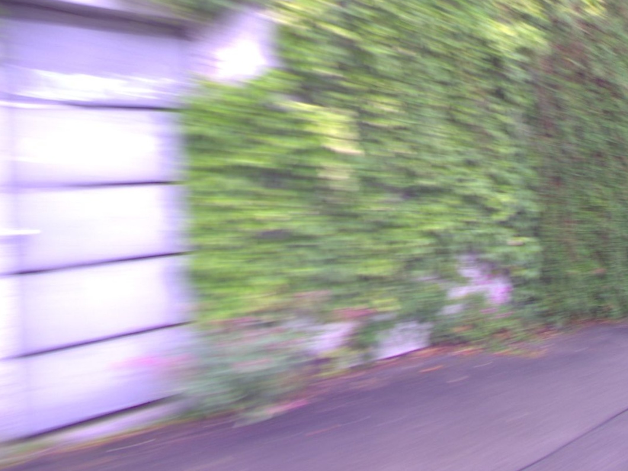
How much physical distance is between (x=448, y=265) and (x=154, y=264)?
2531 mm

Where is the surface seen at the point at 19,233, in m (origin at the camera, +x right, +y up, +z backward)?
(-1.52, 0.01, -3.11)

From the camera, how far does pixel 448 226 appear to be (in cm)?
486

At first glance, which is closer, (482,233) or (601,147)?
(482,233)

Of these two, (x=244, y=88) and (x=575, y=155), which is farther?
(x=575, y=155)

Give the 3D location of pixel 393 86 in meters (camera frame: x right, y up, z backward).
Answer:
(0.59, 1.07, -4.30)

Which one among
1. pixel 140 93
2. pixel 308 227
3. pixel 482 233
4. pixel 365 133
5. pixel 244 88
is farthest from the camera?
pixel 482 233

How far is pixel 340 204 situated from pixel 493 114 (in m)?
1.86

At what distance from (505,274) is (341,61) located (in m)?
2.74

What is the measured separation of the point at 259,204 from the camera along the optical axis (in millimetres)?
3796

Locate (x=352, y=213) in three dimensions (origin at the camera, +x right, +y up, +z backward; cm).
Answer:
(28, 16, -432)

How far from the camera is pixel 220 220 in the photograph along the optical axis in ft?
11.9

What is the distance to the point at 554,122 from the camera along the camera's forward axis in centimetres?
552

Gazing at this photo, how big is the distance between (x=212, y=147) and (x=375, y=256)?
148 centimetres

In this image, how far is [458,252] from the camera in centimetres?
499

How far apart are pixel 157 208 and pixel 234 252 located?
1.71 feet

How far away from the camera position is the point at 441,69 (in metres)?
4.59

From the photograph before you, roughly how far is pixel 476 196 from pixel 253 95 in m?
2.32

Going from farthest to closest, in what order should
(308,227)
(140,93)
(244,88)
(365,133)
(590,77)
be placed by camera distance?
(590,77)
(365,133)
(308,227)
(244,88)
(140,93)

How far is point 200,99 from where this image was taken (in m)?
3.56

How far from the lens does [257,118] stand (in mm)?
3733

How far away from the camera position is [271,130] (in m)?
3.80
